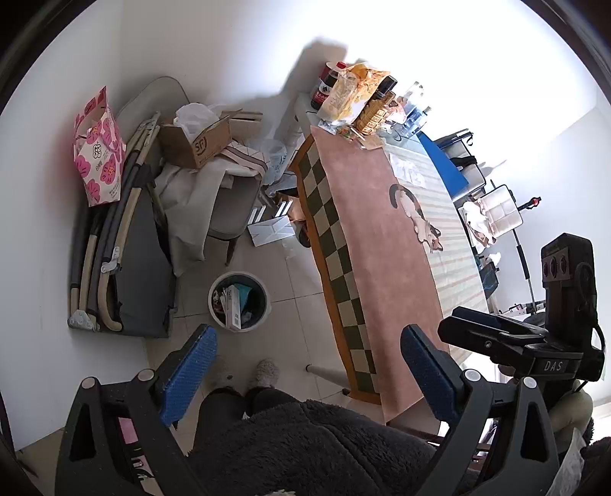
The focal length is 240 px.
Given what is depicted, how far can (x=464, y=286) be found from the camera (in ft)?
2.585

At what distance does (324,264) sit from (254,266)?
1.902 feet

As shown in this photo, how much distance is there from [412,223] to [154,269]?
0.897m

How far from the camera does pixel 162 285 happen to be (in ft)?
2.487

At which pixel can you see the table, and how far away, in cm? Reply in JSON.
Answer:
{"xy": [378, 244], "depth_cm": 64.7}

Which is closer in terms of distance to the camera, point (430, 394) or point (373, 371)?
point (430, 394)

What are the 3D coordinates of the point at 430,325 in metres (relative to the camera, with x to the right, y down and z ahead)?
(0.387, 0.221, 0.631)

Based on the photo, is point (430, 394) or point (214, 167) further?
point (214, 167)

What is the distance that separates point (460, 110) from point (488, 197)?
0.995 metres

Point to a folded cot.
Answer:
[126,248]

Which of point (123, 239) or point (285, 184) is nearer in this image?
point (123, 239)

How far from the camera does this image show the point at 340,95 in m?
0.659

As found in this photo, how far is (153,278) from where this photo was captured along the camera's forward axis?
2.159ft

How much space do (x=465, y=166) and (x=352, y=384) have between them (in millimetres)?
1445

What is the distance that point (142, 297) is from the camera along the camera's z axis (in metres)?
0.563

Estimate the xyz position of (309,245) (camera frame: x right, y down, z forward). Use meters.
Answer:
(0.021, -0.049, 1.389)

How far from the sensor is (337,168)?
0.695 m

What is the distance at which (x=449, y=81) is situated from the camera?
2.508ft

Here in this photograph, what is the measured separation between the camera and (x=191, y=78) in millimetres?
592

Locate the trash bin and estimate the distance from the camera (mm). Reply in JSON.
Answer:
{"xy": [240, 300], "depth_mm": 940}
